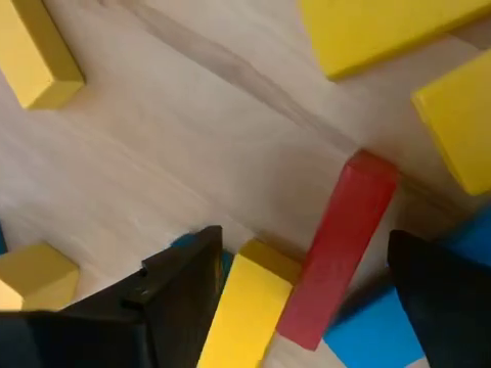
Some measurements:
Relative to the gripper, how far over to the left or right is the blue block seen at (484, 255)? In cm, please. A rough figure will do. Don't use digits.
=> Five centimetres right.
If the gripper were to line up with the yellow block seen at (243, 306), would it shift left or right?
=> Left.
In image space from the wrist cam, does the gripper go up or down toward the yellow block seen at (243, 306)?
=> Down.
Work out how far the small red rectangular block seen at (341, 245) is from the camera's viewpoint. In cm, please. A rough figure will do. Don't use digits.
=> Ten centimetres.
